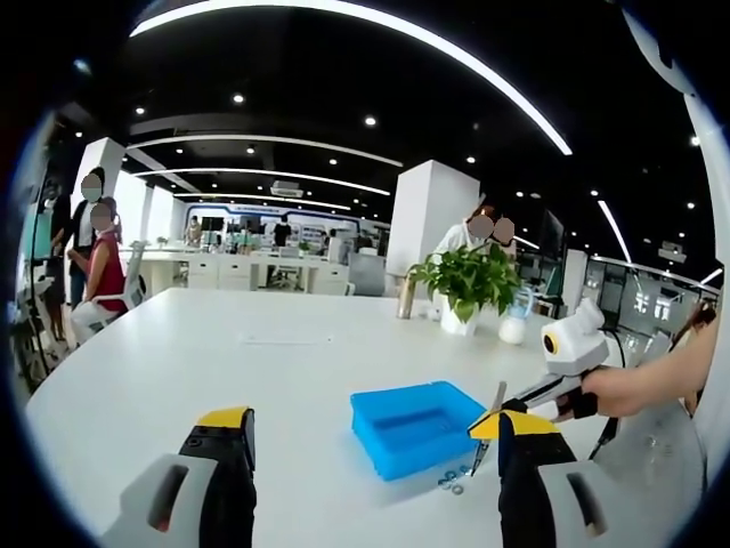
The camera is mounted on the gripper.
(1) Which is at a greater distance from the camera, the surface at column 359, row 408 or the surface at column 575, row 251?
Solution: The surface at column 575, row 251
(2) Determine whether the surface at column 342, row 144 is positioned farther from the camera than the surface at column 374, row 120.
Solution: Yes
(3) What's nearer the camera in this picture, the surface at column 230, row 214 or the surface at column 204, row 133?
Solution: The surface at column 204, row 133
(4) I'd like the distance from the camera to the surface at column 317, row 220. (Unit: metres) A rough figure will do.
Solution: Roughly 4.9 m
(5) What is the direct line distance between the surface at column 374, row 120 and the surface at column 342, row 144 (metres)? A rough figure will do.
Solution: Roughly 0.8 m
